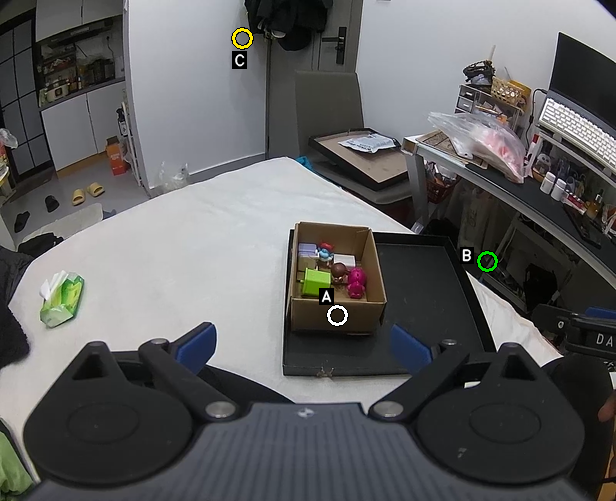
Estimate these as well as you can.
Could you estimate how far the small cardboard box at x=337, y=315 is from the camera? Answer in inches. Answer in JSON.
{"value_in": 16.9}
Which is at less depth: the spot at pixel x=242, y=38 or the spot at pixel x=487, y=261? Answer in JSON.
{"value": "spot at pixel x=487, y=261"}
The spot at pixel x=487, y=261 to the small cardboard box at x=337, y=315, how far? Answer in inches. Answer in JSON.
{"value_in": 27.9}
